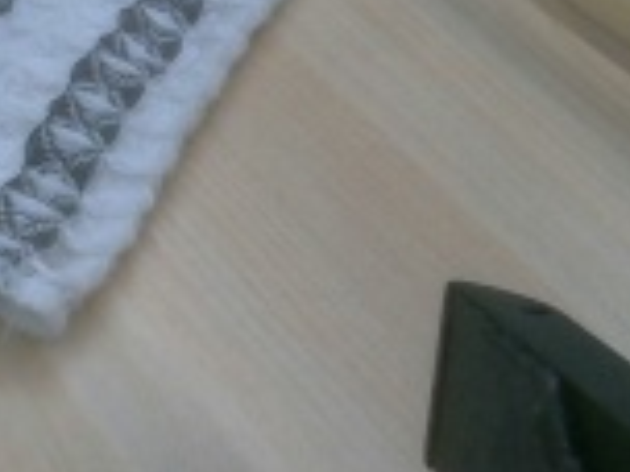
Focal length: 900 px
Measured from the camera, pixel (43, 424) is 13.8 cm away.
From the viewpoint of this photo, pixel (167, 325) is 15.3 cm away.
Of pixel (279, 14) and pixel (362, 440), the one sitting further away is pixel (279, 14).
